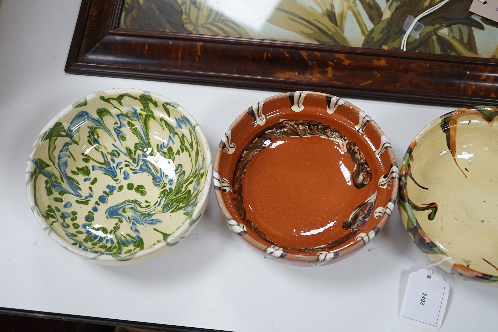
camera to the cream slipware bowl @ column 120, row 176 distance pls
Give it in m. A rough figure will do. About 0.45 metres from the camera.
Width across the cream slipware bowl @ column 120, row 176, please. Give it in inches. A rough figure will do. About 7 inches across.
